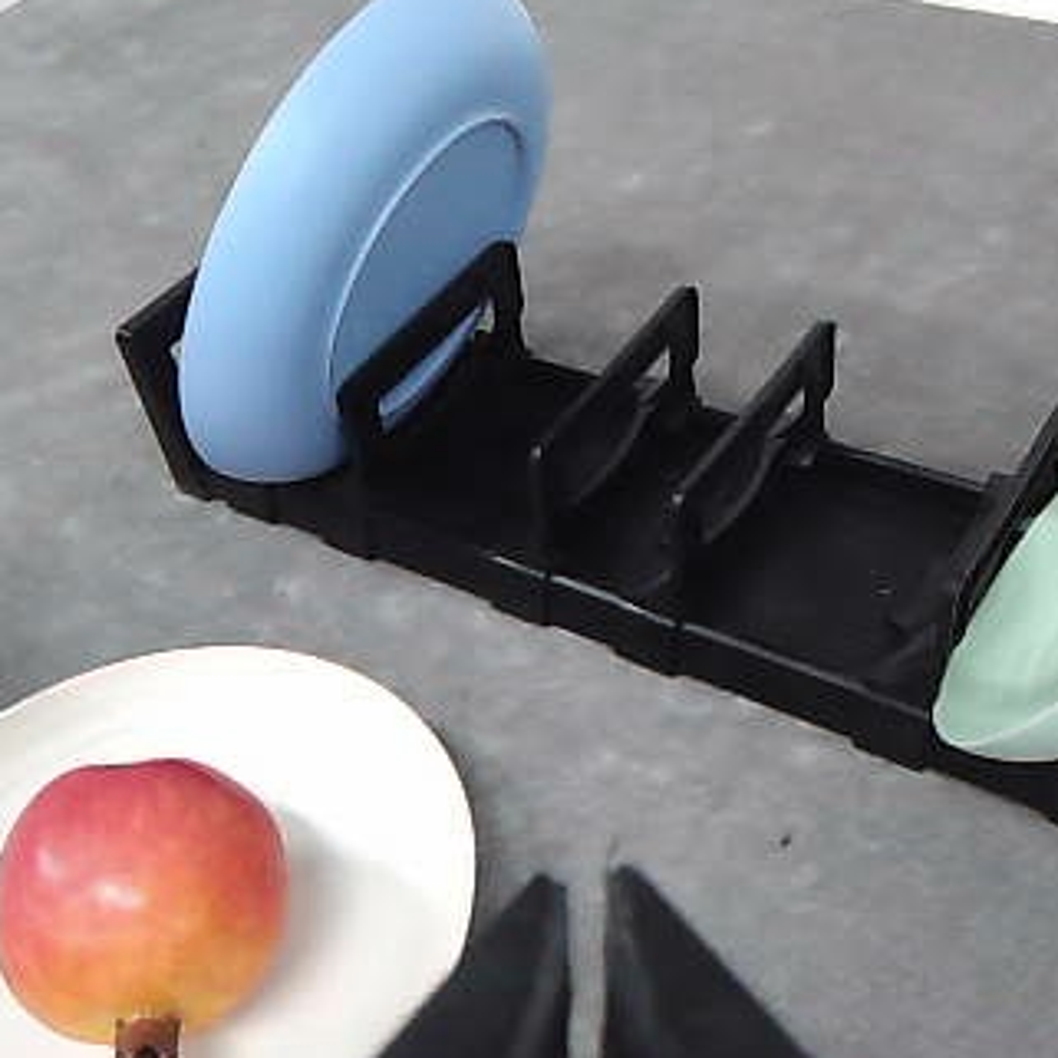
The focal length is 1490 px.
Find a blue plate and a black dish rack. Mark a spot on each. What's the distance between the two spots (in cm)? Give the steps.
Blue plate: at (397, 159), depth ~ 46.6 cm
Black dish rack: at (769, 561), depth ~ 52.7 cm
Gap in the image plane ~ 17.7 cm
Depth gap = 52.7 - 46.6 = 6.1 cm
Straight-line distance = sqrt(gap in the image plane**2 + depth gap**2) = sqrt(17.7**2 + 6.1**2) = 18.7 cm
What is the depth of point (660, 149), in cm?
75.2
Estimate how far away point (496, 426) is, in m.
0.594
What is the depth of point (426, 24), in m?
0.466
